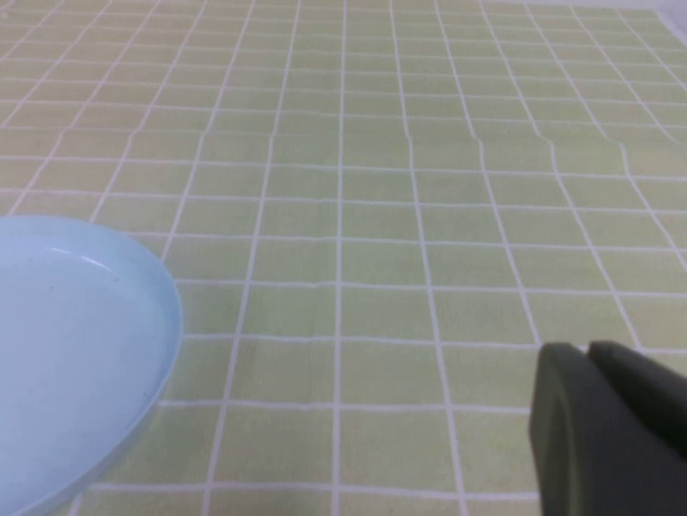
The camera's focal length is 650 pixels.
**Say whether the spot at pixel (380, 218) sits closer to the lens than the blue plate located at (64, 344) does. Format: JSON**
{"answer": false}

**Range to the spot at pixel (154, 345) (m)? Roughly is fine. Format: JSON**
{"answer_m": 0.33}

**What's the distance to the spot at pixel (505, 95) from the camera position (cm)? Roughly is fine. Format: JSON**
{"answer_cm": 61}

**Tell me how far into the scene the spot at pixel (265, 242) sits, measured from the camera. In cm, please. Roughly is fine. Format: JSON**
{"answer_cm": 42}

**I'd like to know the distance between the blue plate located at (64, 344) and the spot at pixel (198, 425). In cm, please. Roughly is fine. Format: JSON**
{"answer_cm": 9}

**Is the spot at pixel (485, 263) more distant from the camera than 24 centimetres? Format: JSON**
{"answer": true}

